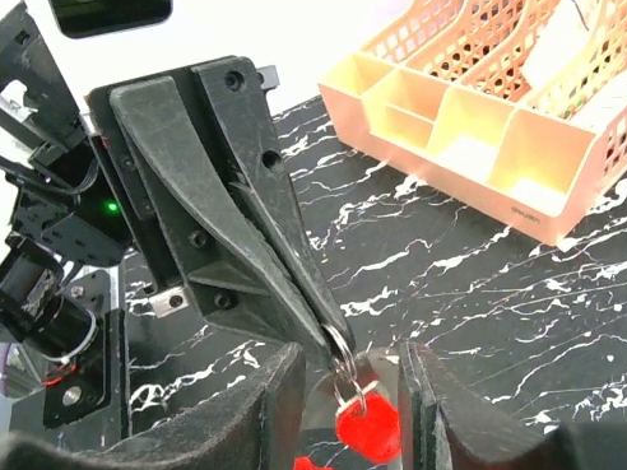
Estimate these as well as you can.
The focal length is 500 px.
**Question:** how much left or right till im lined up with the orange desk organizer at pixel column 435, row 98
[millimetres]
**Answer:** right 76 mm

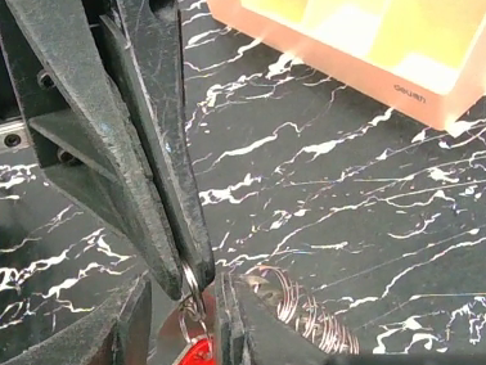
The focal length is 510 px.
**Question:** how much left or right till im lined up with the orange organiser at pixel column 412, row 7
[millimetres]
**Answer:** right 180 mm

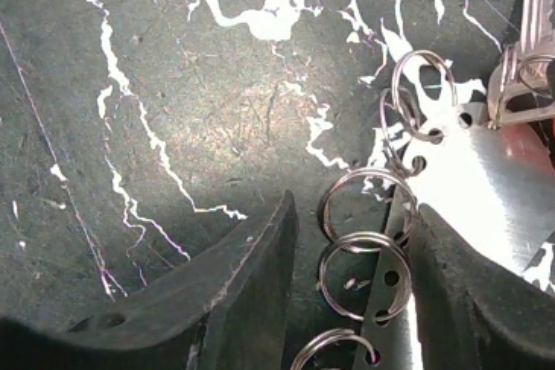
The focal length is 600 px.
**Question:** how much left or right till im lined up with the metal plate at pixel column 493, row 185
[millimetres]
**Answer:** right 39 mm

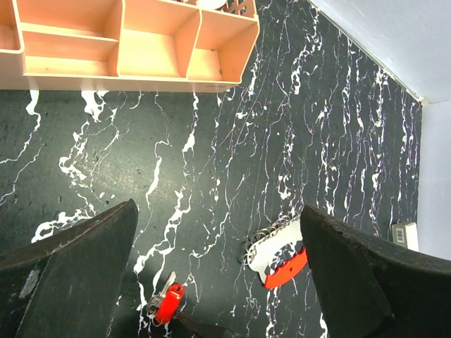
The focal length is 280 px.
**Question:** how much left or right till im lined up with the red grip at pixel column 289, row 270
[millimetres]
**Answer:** right 114 mm

